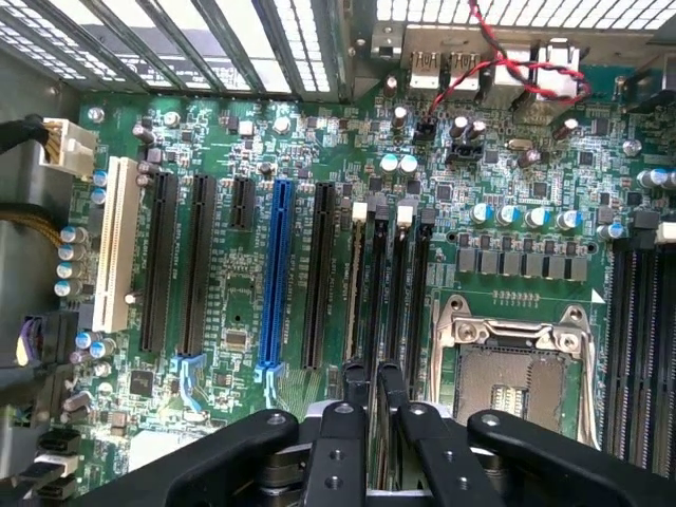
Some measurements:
What's the 3D distance the spot at pixel (209,147) to the spot at pixel (158,111)?
A. 1.3 inches
B. 2.3 inches
-> A
What is the depth value of the spot at pixel (531,226)?
A. 7.8 inches
B. 2.1 inches
C. 15.2 inches
D. 4.0 inches
-> A
camera to the spot at pixel (299,173) distance pls
A. 5.8 inches
B. 8.2 inches
-> B
From where this photo was taken, how far away is the spot at pixel (52,442)?
A. 16.7 inches
B. 8.2 inches
-> B
